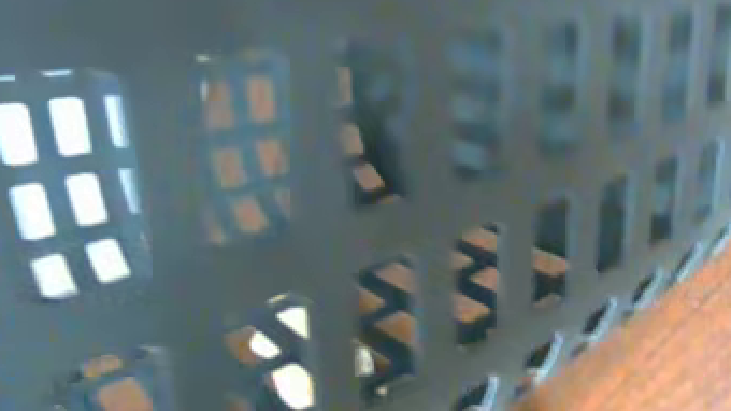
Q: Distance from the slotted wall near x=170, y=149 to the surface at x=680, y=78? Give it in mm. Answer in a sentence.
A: The Euclidean distance from the surface at x=680, y=78 to the slotted wall near x=170, y=149 measures 127 mm.
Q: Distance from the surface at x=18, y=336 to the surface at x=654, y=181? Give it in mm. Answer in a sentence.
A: The Euclidean distance from the surface at x=654, y=181 to the surface at x=18, y=336 measures 143 mm.
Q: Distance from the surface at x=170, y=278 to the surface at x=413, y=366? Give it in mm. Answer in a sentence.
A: The Euclidean distance from the surface at x=413, y=366 to the surface at x=170, y=278 measures 51 mm.
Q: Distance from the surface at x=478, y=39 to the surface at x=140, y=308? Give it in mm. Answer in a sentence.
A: The Euclidean distance from the surface at x=140, y=308 to the surface at x=478, y=39 measures 69 mm.
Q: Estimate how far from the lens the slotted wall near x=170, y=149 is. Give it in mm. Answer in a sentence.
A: Relative to the camera, the slotted wall near x=170, y=149 sits at a depth of 91 mm.
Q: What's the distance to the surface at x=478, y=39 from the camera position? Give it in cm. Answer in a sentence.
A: Seen from the camera, the surface at x=478, y=39 lies at a depth of 11.9 cm.
